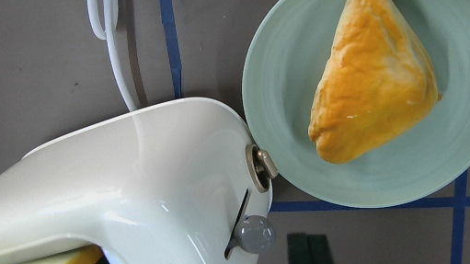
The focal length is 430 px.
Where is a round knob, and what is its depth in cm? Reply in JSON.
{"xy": [253, 231], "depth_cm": 24.5}
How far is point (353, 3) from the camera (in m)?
0.305
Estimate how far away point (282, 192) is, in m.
0.391
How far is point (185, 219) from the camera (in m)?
0.230
